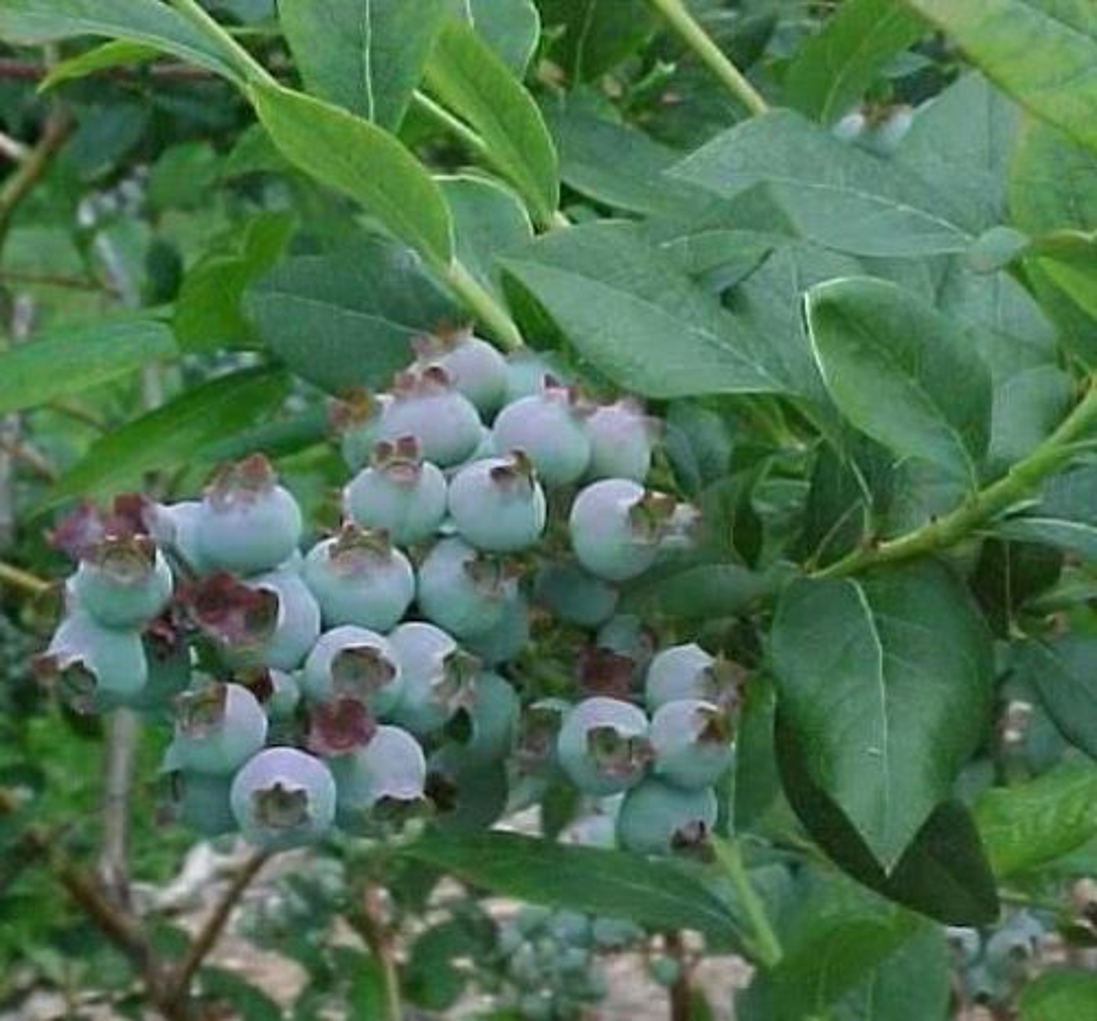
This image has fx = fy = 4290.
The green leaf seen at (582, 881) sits 26.9in from the camera.
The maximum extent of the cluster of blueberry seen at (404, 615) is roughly 3.3in.
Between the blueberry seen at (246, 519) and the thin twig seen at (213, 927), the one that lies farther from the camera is the thin twig.
